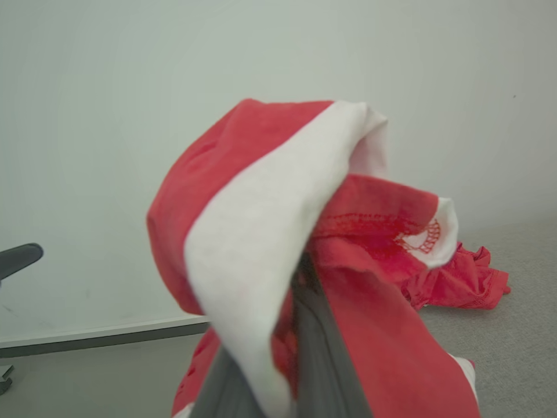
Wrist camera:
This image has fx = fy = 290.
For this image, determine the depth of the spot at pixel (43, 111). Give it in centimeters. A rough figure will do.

64cm.

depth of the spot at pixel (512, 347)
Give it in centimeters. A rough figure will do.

25cm.

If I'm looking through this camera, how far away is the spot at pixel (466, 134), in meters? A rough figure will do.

0.64m.

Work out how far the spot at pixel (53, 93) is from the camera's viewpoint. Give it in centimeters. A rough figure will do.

63cm.

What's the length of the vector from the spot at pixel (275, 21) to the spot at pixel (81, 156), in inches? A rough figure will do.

21in.

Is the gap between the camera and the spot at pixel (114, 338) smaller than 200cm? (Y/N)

Y.

